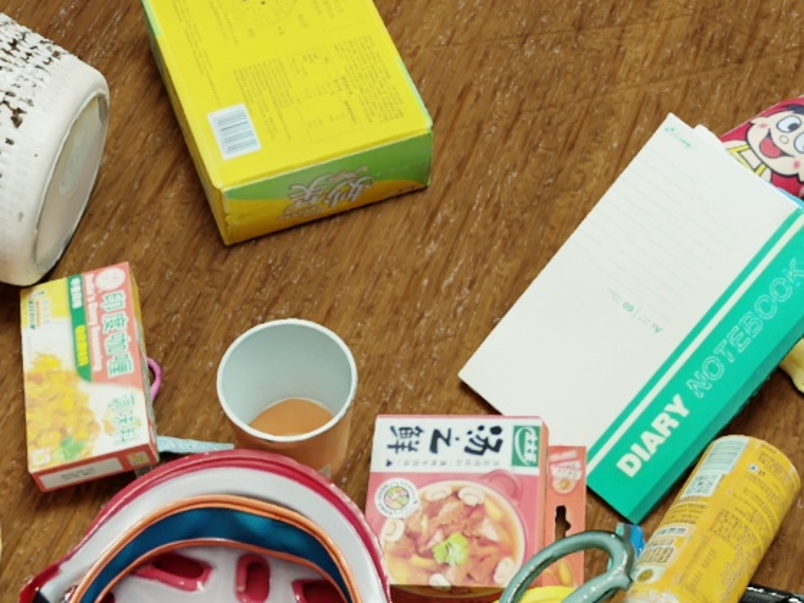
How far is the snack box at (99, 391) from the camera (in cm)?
85.1
